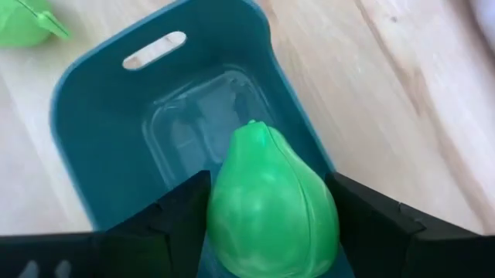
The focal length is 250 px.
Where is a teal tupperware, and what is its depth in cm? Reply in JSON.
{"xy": [147, 120], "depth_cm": 15.3}
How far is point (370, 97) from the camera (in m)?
0.15
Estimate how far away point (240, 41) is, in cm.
13.1
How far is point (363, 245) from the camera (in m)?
0.08
